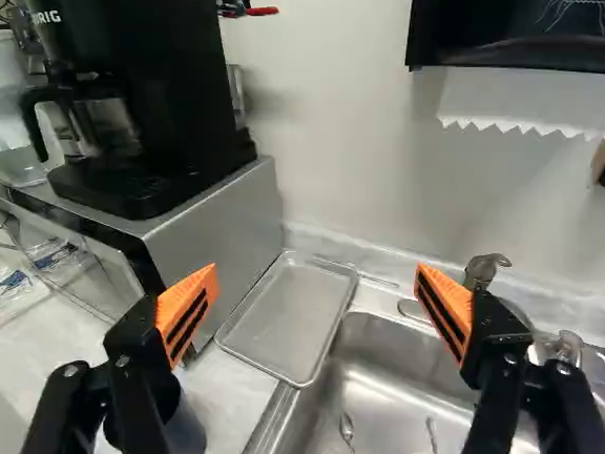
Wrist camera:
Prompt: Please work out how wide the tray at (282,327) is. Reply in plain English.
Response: roughly 9.1 in

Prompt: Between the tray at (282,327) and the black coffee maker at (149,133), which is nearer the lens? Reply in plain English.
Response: The black coffee maker is closer.

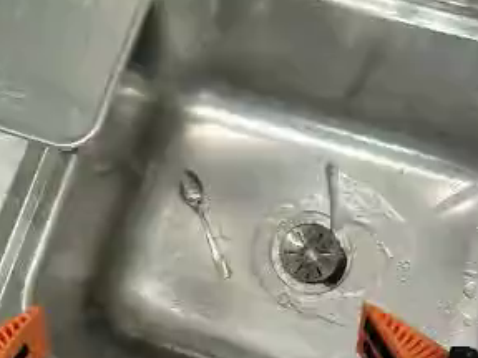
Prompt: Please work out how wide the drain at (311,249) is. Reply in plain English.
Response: roughly 3.6 in

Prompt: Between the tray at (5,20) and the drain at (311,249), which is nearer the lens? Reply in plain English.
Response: The tray is closer.

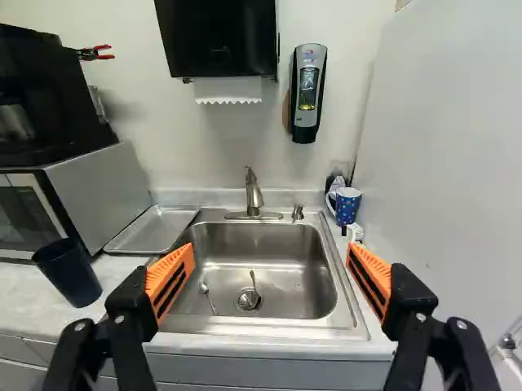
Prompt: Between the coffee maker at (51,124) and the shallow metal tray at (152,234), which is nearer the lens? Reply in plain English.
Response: The coffee maker is closer.

